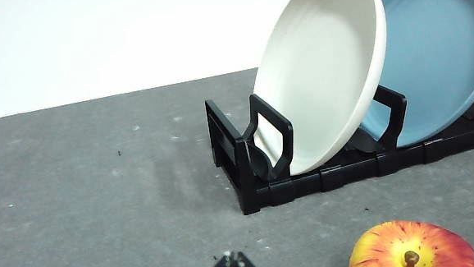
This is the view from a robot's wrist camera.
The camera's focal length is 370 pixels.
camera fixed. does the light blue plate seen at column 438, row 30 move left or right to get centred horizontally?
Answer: Left.
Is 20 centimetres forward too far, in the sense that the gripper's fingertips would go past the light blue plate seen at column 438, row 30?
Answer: No.
